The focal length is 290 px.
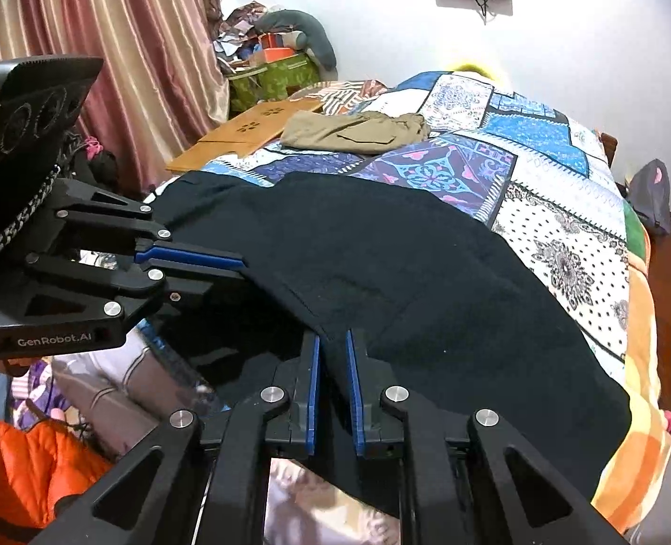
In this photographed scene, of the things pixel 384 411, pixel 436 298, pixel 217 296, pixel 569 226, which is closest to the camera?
pixel 384 411

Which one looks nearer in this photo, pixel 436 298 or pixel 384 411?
pixel 384 411

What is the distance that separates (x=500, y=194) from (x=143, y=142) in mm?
1752

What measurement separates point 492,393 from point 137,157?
5.981 ft

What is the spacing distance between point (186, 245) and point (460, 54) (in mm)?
1742

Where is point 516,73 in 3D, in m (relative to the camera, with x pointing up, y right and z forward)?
(1.054, 0.977, 1.056)

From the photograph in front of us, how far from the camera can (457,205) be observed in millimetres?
328

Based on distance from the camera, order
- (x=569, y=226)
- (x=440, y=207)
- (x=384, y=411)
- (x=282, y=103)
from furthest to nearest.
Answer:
(x=282, y=103) > (x=569, y=226) > (x=440, y=207) > (x=384, y=411)

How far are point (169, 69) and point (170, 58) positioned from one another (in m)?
0.079

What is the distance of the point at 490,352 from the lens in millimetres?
138

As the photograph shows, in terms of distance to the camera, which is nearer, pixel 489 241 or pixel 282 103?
pixel 489 241

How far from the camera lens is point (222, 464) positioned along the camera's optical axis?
0.053 metres

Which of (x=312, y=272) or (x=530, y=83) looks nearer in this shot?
(x=312, y=272)

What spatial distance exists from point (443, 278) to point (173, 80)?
1.950 m

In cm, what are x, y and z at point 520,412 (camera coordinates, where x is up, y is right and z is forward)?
(-7.1, 9.4, 11.3)

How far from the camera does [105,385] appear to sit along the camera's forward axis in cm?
19.3

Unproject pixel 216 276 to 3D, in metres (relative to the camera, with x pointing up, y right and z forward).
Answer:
(-0.002, -0.056, 0.131)

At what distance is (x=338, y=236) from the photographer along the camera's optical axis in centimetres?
20.8

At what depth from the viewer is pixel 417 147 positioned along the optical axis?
0.435 meters

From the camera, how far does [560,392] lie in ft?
0.377

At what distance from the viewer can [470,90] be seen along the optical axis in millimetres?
649

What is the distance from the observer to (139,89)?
114.8cm

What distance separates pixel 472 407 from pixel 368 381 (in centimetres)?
7.1
